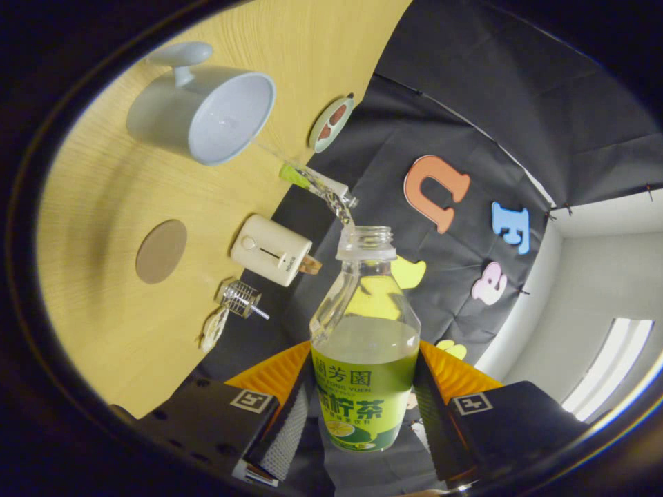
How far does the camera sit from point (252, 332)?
0.786 m
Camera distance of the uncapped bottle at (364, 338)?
0.097 m
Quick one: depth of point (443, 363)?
0.093 m
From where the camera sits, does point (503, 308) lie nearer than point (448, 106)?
no
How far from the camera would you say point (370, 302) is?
0.105 m
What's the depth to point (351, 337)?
0.099 m
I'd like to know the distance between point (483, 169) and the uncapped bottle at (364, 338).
1.026 m
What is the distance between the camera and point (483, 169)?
0.753 m
